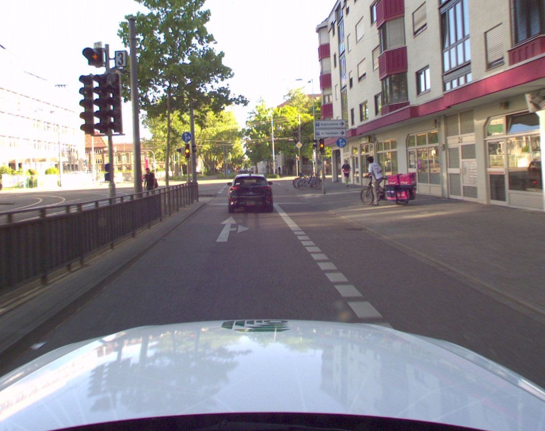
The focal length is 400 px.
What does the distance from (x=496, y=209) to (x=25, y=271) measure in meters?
12.5

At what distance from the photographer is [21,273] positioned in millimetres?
4588

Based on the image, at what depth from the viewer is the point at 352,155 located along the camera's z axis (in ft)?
103

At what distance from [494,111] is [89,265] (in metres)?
12.9

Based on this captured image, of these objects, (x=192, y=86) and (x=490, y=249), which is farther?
(x=192, y=86)

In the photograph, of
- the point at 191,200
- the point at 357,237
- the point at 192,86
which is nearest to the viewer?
the point at 357,237

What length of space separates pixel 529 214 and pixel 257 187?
319 inches

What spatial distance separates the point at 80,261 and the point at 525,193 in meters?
12.3

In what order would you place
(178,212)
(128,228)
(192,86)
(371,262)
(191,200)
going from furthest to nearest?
(191,200) > (192,86) > (178,212) > (128,228) > (371,262)

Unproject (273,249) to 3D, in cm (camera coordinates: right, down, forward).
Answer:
(-1, 63, 810)

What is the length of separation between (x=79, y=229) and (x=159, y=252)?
2010 millimetres

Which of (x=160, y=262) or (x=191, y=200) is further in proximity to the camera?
(x=191, y=200)

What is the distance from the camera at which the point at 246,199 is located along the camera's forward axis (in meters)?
14.4

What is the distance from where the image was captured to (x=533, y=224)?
978 centimetres

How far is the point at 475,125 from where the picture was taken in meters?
14.5

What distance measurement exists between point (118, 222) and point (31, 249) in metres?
3.23

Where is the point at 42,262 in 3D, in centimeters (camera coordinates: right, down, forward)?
(-292, 58, 504)

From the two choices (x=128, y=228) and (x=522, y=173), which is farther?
(x=522, y=173)

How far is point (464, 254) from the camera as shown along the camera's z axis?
719cm

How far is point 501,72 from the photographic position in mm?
10760

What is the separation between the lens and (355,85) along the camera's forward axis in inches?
1130

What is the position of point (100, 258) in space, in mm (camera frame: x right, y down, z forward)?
(-2948, 705, 6855)

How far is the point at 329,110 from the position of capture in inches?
1455
